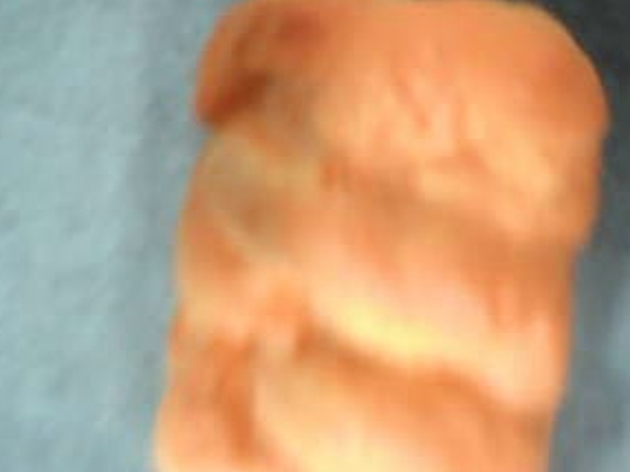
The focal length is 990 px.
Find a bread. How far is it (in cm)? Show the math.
Position in the image: (390, 204)
Edges: (179, 297), (566, 342)
Span in pixels = √((566 − 179)² + (342 − 297)²) = 390 px
Actual span ≈ 4.9 cm
Distance from the camera = focal length × actual span / span in pixels = 990 × 4.9 / 390 = 12.4 cm
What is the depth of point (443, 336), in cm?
11.5
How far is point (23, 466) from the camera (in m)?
0.187
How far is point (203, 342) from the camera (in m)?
0.128
